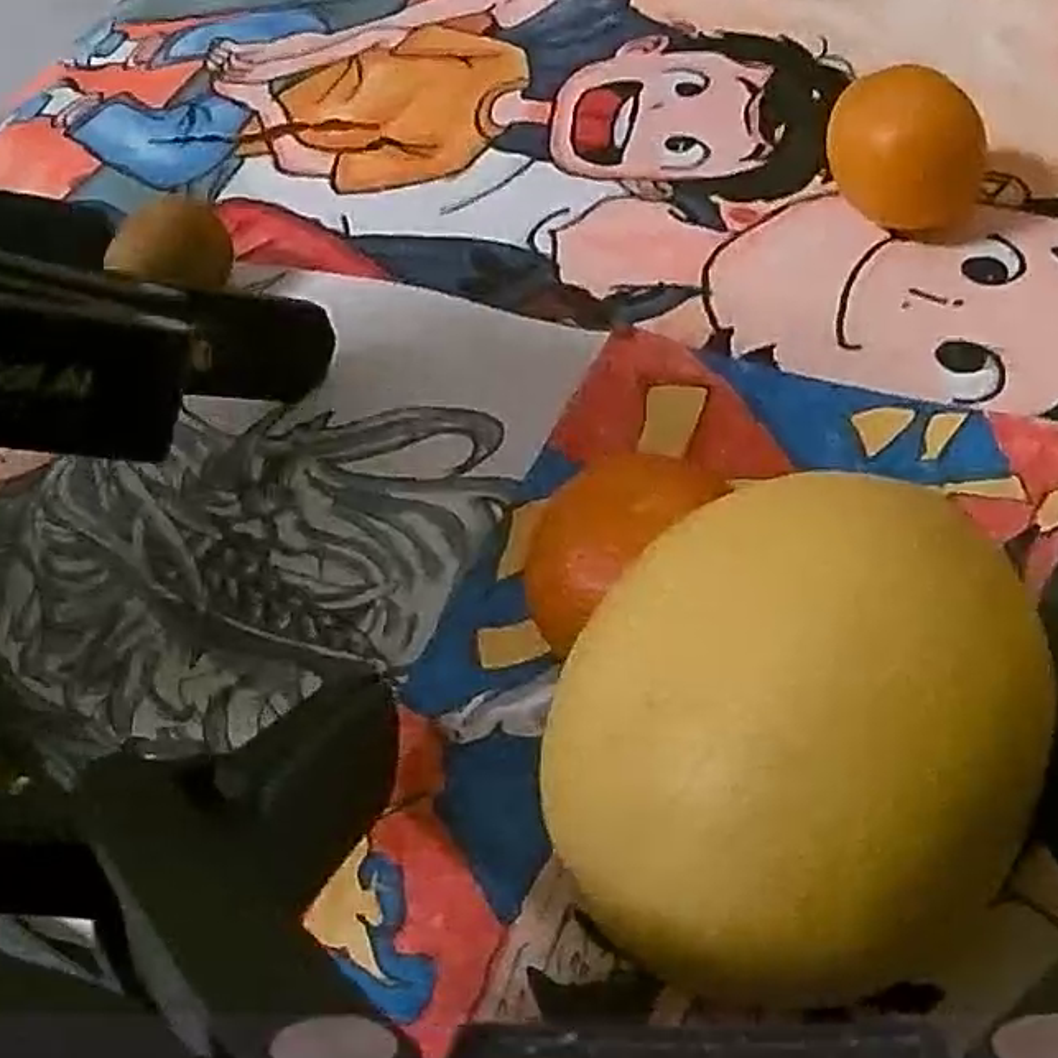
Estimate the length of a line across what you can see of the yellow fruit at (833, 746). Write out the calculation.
Physical span ≈ 4.6 cm
Edge pixels: (561, 676), (1034, 799)
Span in pixels = √((1034 - 561)² + (799 - 676)²) = 489 px
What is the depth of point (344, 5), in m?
0.344
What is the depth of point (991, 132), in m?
0.280
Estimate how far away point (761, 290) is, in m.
0.241
